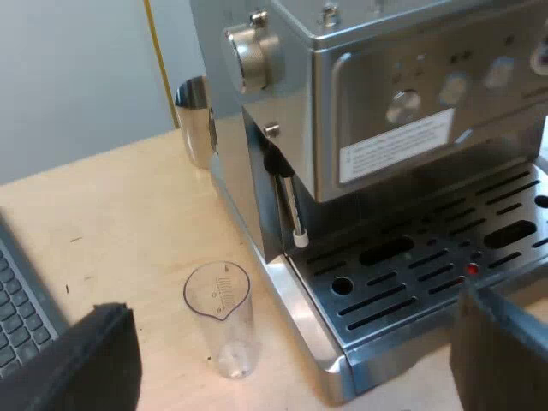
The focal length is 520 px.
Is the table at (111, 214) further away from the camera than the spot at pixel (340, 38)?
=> Yes
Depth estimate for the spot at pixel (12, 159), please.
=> It's about 103.2 centimetres away.
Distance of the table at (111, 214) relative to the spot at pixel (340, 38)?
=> Around 46.4 centimetres.
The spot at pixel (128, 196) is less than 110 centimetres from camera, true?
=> Yes
